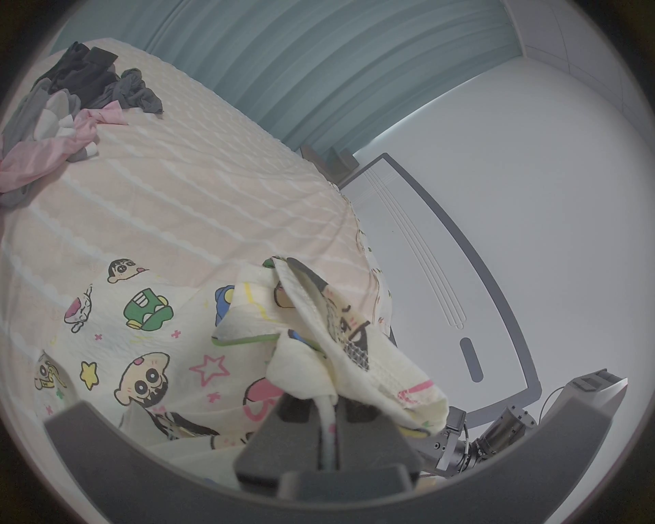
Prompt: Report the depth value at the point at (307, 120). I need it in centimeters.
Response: I'd say 109.2 cm.

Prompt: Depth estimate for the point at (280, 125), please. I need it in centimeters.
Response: Approximately 105.6 cm.

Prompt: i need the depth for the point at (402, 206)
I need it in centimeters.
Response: 83.6 cm from the camera.

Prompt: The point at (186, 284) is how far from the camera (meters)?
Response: Its depth is about 0.217 m.

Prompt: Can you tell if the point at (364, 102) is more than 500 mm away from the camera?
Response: yep

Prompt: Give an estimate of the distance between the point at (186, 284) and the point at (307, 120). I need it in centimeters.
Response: Roughly 139.1 cm.

